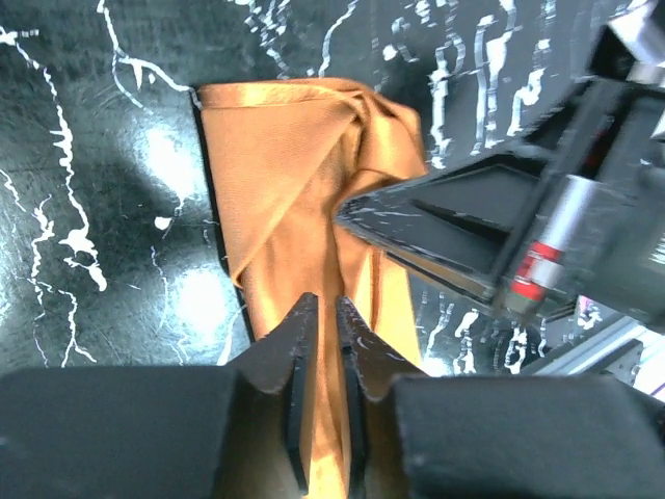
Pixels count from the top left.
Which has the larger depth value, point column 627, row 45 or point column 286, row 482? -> Point column 627, row 45
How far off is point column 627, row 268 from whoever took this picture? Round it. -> ~14 centimeters
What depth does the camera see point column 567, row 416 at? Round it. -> ~3 centimeters
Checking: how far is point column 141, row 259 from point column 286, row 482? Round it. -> ~13 centimeters
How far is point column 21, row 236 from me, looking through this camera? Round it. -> ~14 centimeters
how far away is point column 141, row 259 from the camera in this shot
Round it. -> ~17 centimeters
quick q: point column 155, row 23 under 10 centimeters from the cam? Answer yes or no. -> No
